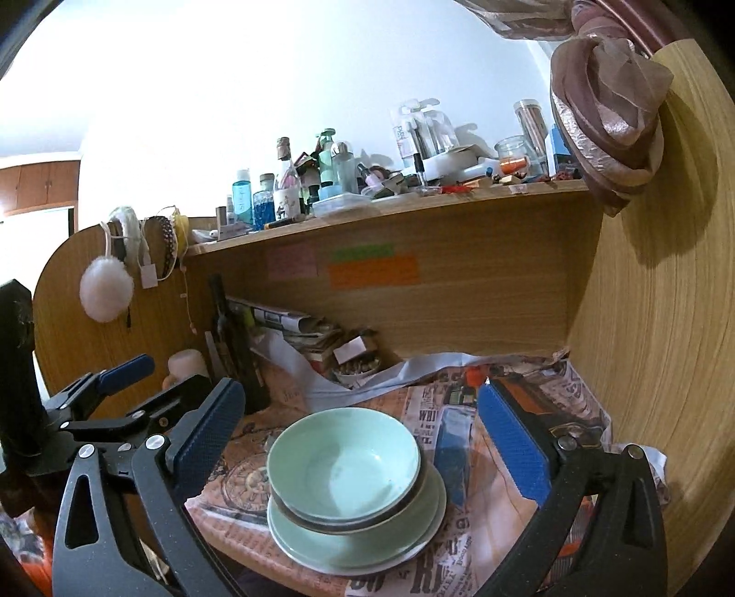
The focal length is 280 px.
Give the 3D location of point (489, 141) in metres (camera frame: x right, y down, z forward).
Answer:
(0.271, -0.336, 0.467)

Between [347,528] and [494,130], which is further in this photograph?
[494,130]

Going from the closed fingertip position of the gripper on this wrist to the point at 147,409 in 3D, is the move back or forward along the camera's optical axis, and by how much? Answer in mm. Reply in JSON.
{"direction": "back", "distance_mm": 36}

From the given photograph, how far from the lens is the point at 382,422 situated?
279 millimetres

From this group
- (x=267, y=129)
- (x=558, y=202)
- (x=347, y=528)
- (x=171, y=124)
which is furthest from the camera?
(x=171, y=124)

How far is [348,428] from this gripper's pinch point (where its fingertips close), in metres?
0.19

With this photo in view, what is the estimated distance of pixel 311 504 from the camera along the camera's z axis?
0.21 m

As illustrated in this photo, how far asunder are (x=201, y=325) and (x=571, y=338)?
2.561ft

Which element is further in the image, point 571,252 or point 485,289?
point 485,289

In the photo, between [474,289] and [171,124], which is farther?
[171,124]

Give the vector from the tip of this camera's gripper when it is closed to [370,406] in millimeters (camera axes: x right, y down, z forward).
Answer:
(23, 149, 375)

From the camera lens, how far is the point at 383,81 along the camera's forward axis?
0.50 m

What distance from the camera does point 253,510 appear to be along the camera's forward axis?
0.26 metres

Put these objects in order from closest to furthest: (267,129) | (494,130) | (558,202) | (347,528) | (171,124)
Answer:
(347,528)
(558,202)
(494,130)
(267,129)
(171,124)

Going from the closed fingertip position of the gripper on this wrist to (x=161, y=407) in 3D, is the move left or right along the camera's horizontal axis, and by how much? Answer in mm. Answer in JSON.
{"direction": "left", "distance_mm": 89}

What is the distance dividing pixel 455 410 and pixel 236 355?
412 mm

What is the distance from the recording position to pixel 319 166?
527 millimetres

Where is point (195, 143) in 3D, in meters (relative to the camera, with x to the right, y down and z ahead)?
(-0.542, -0.543, 0.724)

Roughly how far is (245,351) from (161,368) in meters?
0.19

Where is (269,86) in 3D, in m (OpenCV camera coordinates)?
(-0.246, -0.614, 0.596)

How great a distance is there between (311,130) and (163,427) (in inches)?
27.18

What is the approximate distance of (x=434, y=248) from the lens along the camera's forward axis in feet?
1.80

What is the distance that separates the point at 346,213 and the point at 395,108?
0.977ft

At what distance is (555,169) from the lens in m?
0.31

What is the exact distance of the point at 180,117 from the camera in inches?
28.63

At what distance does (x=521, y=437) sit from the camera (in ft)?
0.24

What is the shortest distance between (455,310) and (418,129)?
371 millimetres
